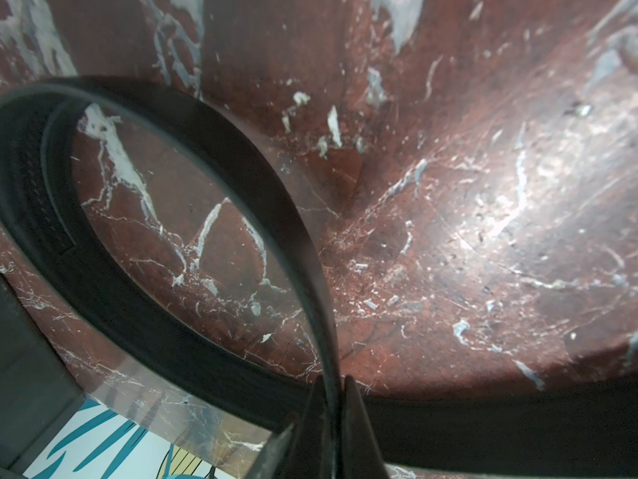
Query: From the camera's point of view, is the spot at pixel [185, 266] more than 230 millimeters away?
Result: No
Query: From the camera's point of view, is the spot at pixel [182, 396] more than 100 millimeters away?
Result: Yes
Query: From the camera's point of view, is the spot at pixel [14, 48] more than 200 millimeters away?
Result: No
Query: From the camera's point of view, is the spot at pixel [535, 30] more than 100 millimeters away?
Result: No
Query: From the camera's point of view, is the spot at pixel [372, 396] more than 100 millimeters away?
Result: Yes
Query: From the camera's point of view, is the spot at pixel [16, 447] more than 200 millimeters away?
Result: Yes
